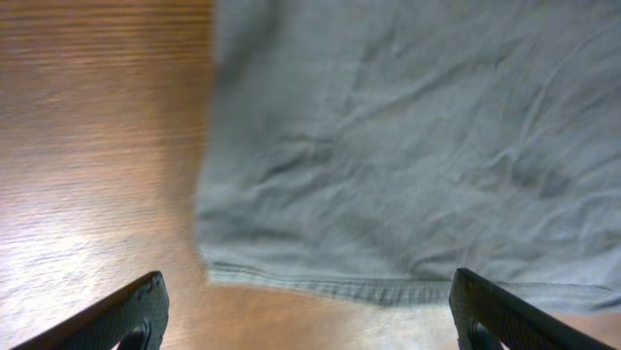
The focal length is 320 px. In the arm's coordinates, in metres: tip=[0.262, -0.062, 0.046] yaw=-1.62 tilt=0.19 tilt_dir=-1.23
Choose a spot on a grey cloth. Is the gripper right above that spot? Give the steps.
Grey cloth: pixel (412, 158)
Going straight down, the gripper lands at: (287, 201)
Offset right in the picture ≈ 0.061 m
Offset up in the picture ≈ 0.018 m
Picture right, in the arm's axes = (cos(yaw), sin(yaw)) = (cos(-1.62), sin(-1.62)) = (-0.049, -0.999)
Picture up, in the arm's axes = (-sin(yaw), cos(yaw)) = (0.999, -0.049)
Move = offset right · picture right + offset up · picture up = 0.061 · (-0.049, -0.999) + 0.018 · (0.999, -0.049) = (0.015, -0.062) m
Target = tip + move = (0.262, -0.062) + (0.015, -0.062) = (0.277, -0.124) m
Length of the move = √(0.015² + (-0.062)²) = 0.064 m
Lined up (within 0.02 m)? 0.064 ≥ 0.02, so no
